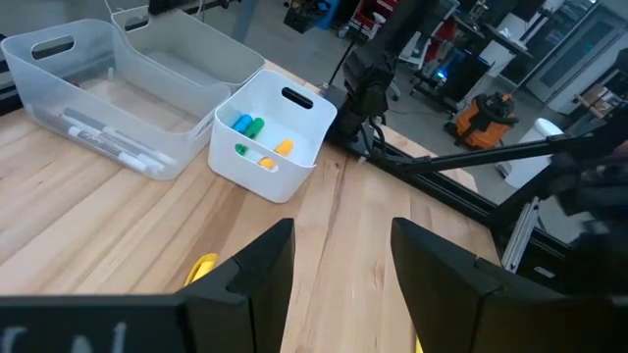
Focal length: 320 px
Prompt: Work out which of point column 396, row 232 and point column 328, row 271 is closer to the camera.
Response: point column 396, row 232

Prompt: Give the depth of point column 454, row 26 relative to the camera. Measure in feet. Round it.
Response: 11 ft

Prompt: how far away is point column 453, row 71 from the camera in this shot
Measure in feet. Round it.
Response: 12 ft

